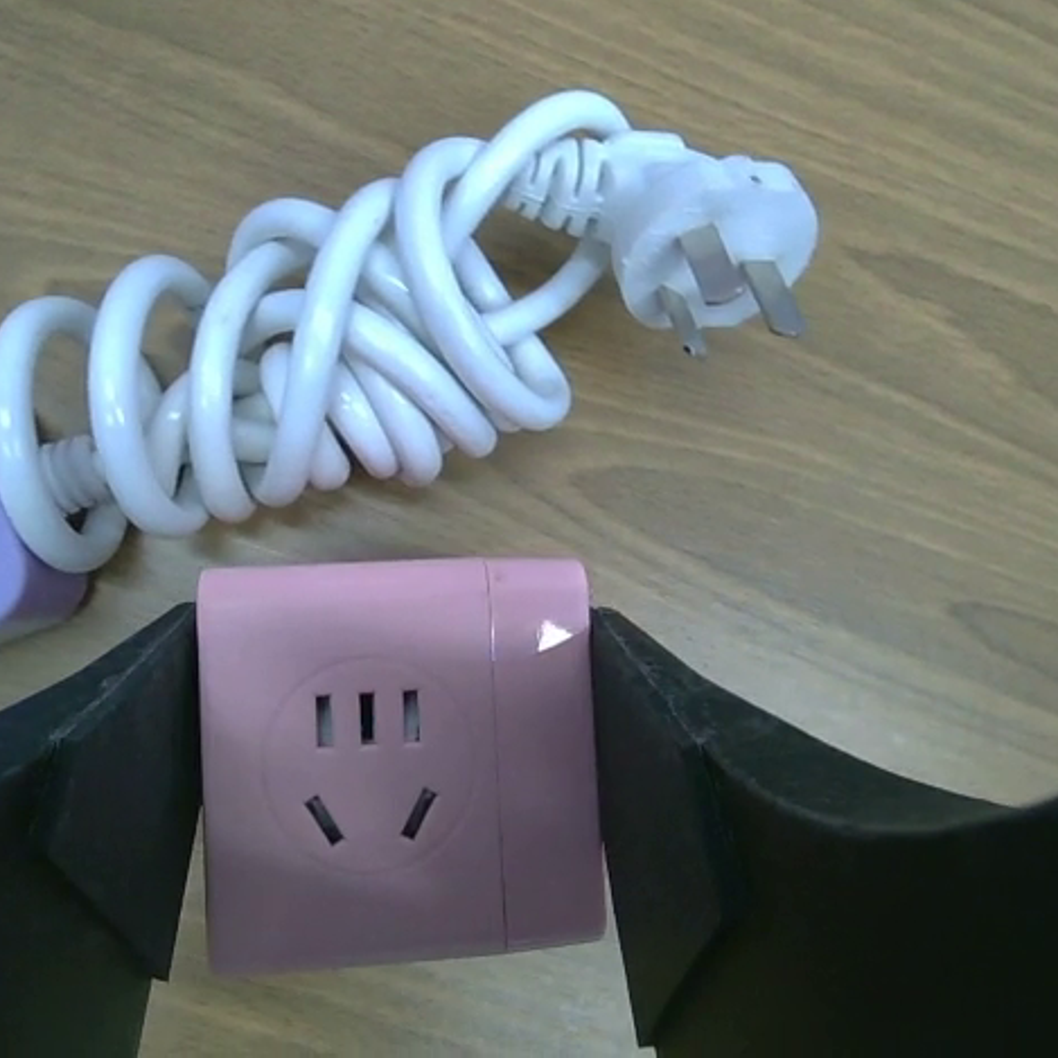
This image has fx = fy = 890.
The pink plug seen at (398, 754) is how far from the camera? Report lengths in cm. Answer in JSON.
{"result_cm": 12.7}
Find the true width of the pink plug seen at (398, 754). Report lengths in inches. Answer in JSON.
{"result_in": 2.2}
